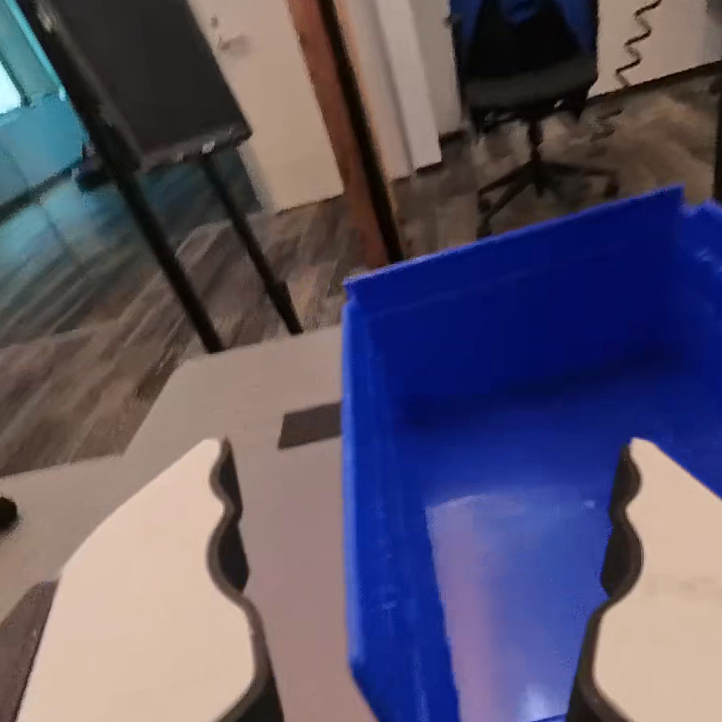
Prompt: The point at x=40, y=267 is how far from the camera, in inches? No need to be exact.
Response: It's about 189in away.

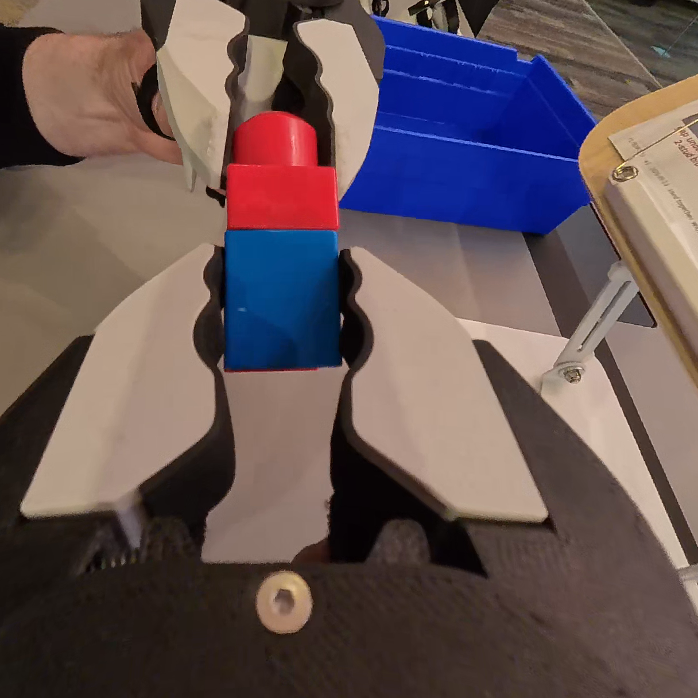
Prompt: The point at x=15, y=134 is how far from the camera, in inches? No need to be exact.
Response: It's about 10in away.

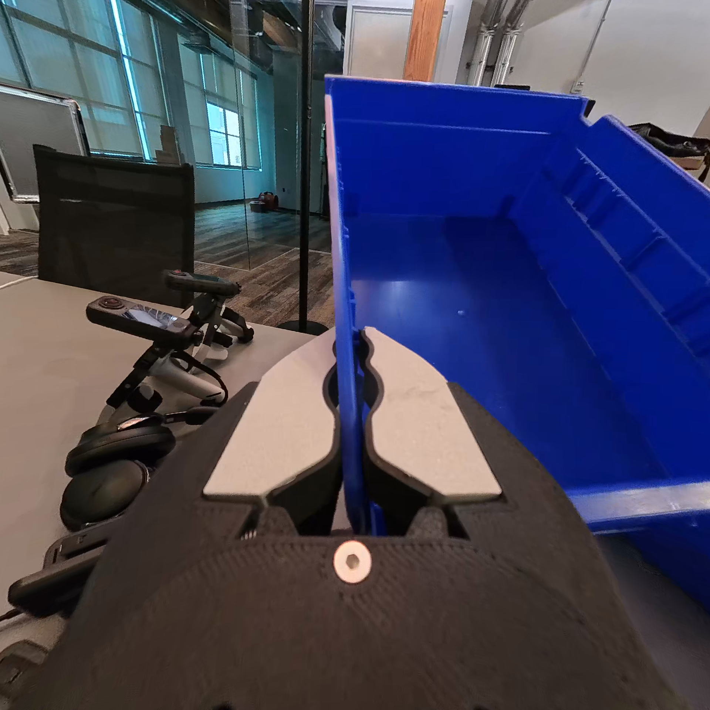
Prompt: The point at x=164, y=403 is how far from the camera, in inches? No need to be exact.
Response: It's about 18in away.

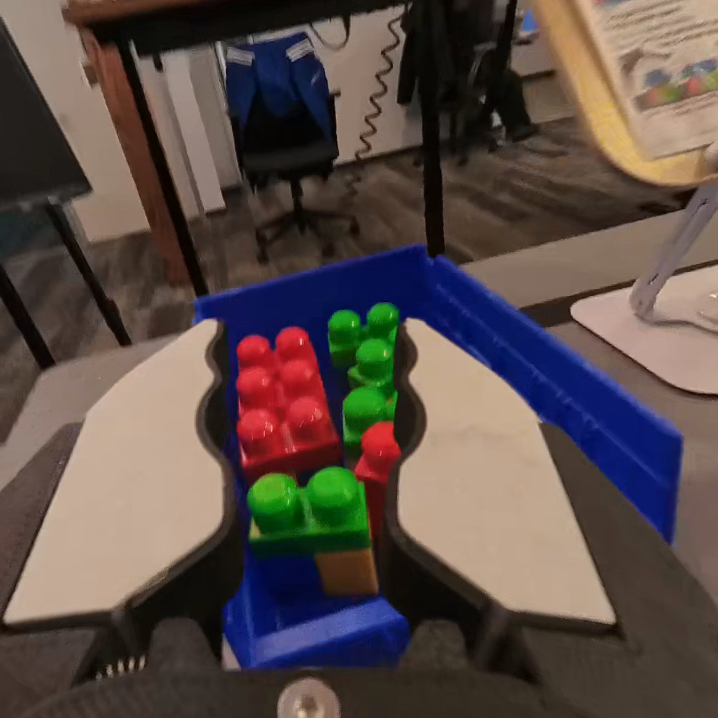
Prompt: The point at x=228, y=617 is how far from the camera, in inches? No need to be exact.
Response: It's about 8in away.

